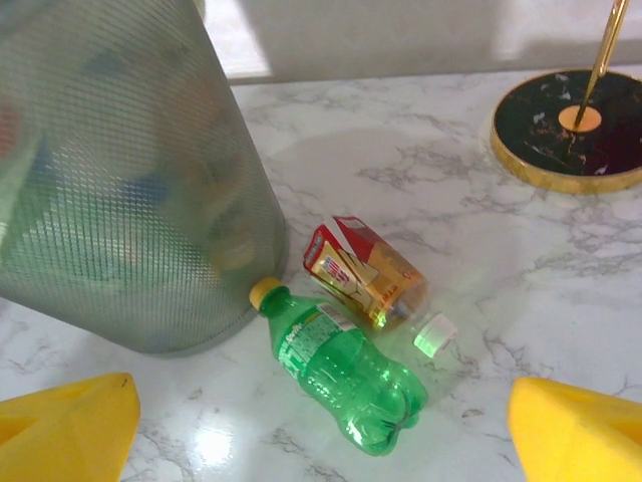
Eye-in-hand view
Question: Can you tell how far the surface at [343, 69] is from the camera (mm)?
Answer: 551mm.

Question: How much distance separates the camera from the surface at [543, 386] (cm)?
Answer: 8.3cm.

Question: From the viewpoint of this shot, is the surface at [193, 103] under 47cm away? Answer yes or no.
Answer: Yes.

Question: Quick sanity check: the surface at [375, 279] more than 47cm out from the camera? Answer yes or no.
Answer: No.

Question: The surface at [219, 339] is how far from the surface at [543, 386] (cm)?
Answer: 31.8cm.

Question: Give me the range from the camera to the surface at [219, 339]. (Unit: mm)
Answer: 362mm.

